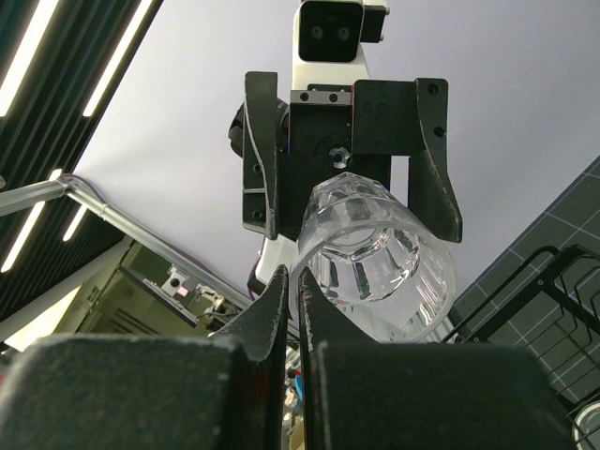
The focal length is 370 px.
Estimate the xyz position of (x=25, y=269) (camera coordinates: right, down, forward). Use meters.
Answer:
(-3.190, 0.518, 4.201)

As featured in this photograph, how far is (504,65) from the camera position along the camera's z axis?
76.6 centimetres

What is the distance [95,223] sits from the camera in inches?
205.79

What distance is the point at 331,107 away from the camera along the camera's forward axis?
0.839ft

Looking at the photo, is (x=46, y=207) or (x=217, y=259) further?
(x=46, y=207)

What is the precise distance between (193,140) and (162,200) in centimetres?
18.1

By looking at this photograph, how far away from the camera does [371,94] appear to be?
0.809 feet

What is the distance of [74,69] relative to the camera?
10.588ft

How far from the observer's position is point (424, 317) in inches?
5.91

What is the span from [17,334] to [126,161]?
4.977 meters

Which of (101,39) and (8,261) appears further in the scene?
(8,261)

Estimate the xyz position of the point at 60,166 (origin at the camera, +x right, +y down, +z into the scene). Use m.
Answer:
(-2.538, -0.614, 3.828)

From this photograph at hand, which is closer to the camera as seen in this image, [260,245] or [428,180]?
[428,180]

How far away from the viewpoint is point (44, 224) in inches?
160.50

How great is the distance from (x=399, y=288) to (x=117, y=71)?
14.412 ft

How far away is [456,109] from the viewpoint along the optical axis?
80.0 centimetres

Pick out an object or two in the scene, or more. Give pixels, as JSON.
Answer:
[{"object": "clear glass", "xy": [375, 273]}]

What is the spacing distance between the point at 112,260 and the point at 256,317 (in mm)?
6168
